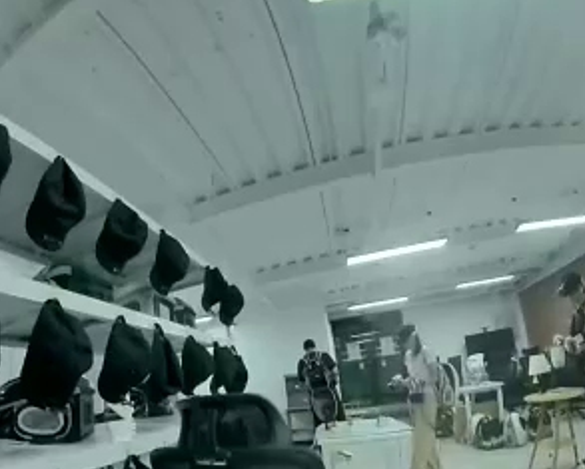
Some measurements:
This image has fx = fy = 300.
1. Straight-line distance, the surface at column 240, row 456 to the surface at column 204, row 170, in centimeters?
234.7 centimeters.
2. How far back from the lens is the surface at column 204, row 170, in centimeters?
256.4 centimeters.
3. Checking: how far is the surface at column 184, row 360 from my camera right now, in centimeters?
108.1 centimeters.
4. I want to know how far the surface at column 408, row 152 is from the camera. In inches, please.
104.9 inches.
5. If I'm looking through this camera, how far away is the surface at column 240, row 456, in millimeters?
569 millimeters.
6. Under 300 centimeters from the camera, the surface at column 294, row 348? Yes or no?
No.
